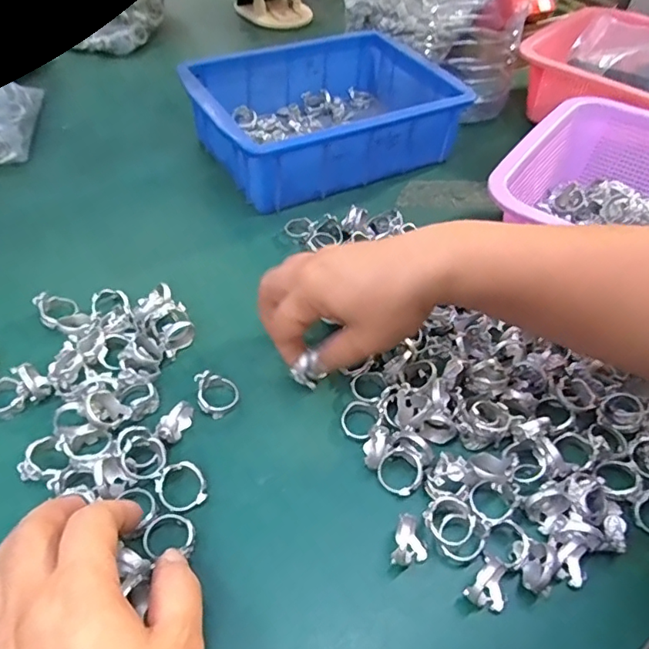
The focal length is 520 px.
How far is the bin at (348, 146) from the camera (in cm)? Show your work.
Opposite edges: (204, 146), (453, 76)
True size ≈ 25.9 cm
Size in the image = √((453 − 204)² + (146 − 76)²) = 259 px
Depth = focal length × true size ÷ size in the image = 520 × 25.9 ÷ 259 = 52.0 cm
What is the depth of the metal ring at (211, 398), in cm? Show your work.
Opposite edges: (214, 373), (214, 419)
True size ≈ 2.9 cm
Size in the image = 419 − 373 = 46 px
Depth = focal length × true size ÷ size in the image = 520 × 2.9 ÷ 46 = 32.8 cm
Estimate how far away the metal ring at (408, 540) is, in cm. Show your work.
Opposite edges: (407, 513), (407, 567)
True size ≈ 2.9 cm
Size in the image = 567 − 513 = 54 px
Depth = focal length × true size ÷ size in the image = 520 × 2.9 ÷ 54 = 27.9 cm
